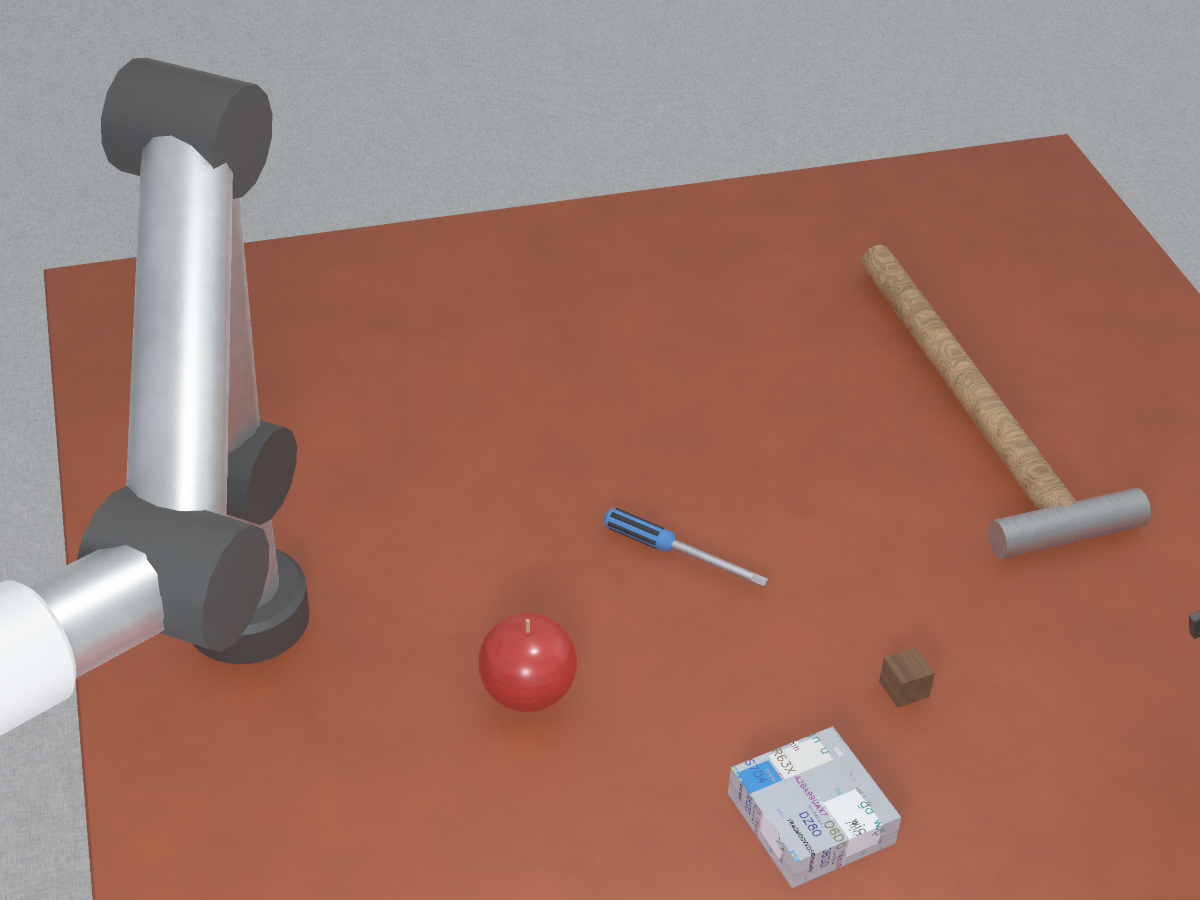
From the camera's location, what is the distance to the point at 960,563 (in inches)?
48.45

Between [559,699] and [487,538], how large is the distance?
163mm

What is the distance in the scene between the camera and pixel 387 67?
340.7 centimetres

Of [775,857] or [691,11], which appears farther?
[691,11]

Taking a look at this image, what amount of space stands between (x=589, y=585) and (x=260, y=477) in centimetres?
25.3

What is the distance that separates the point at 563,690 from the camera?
43.53 inches

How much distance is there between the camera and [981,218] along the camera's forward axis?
1.530 meters

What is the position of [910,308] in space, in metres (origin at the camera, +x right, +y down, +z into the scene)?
(0.238, -0.109, 1.399)

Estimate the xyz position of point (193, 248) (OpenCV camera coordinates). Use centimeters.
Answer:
(-19.6, -9.7, 88.1)

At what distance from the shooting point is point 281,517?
4.085 ft

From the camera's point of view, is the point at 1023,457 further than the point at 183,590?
Yes

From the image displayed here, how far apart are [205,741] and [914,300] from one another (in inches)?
25.07

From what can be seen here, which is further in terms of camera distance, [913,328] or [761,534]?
[913,328]

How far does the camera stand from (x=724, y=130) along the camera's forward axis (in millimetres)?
3279

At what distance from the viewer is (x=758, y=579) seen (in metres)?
1.201

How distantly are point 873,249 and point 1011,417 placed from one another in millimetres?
214

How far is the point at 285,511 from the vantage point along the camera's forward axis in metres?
1.250

